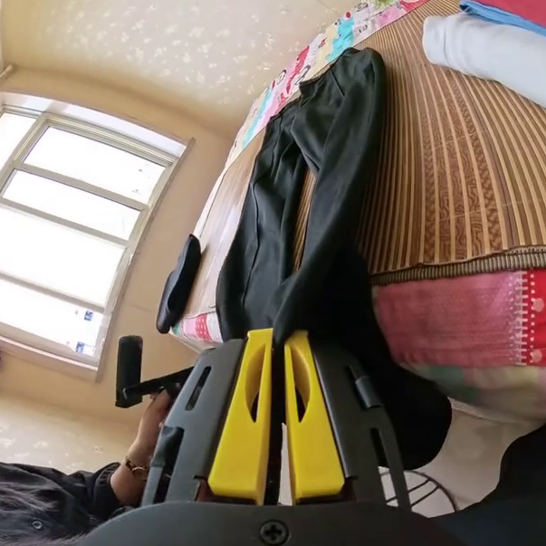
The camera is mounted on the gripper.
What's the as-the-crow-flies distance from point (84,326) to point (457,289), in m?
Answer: 1.93
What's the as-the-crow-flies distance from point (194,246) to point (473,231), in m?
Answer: 0.92
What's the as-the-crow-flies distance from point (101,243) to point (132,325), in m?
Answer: 0.67
